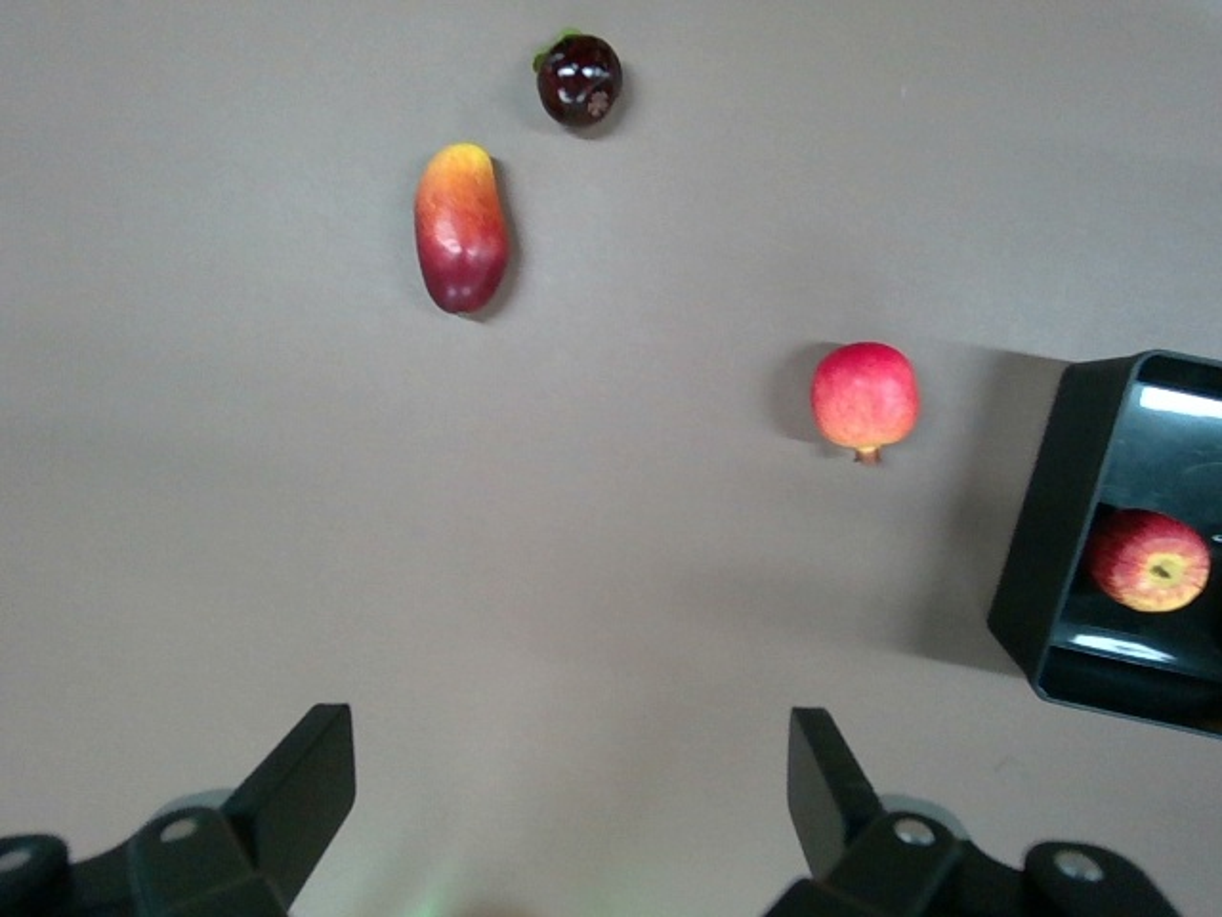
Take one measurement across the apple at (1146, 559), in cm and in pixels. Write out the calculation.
Physical span ≈ 7.0 cm
Edges: (1124, 605), (1169, 516)
Apparent span = sqrt((1169 - 1124)^2 + (605 - 516)^2) = 100 px
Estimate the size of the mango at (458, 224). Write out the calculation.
Physical span ≈ 11.6 cm
Edges: (445, 148), (474, 309)
Apparent span = sqrt((474 - 445)^2 + (309 - 148)^2) = 164 px
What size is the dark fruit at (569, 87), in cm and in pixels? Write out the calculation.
Physical span ≈ 6.1 cm
Edges: (546, 111), (610, 47)
Apparent span = sqrt((610 - 546)^2 + (111 - 47)^2) = 91 px
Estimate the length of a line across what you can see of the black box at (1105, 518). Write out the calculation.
Physical span ≈ 24.2 cm
Edges: (1105, 360), (1105, 709)
Apparent span = 709 - 360 = 349 px
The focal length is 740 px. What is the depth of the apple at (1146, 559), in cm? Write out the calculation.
Depth = focal length * physical span / apparent span = 740 * 7.0 / 100 = 51.8 cm
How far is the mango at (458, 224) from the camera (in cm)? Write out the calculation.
Depth = focal length * physical span / apparent span = 740 * 11.6 / 164 = 52.3 cm
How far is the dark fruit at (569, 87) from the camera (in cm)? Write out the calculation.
Depth = focal length * physical span / apparent span = 740 * 6.1 / 91 = 49.6 cm
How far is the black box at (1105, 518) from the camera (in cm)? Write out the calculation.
Depth = focal length * physical span / apparent span = 740 * 24.2 / 349 = 51.3 cm
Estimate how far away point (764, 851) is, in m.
0.644
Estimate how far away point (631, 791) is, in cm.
64.5
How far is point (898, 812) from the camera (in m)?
0.111
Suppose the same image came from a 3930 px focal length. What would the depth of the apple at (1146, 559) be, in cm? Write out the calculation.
Depth = focal length * physical span / apparent span = 3930 * 7.0 / 100 = 275.1 cm
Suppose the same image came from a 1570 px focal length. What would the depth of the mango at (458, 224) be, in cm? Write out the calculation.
Depth = focal length * physical span / apparent span = 1570 * 11.6 / 164 = 111.0 cm
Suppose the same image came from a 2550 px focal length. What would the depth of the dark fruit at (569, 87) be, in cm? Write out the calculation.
Depth = focal length * physical span / apparent span = 2550 * 6.1 / 91 = 170.9 cm
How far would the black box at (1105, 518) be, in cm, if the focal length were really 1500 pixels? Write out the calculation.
Depth = focal length * physical span / apparent span = 1500 * 24.2 / 349 = 104.0 cm
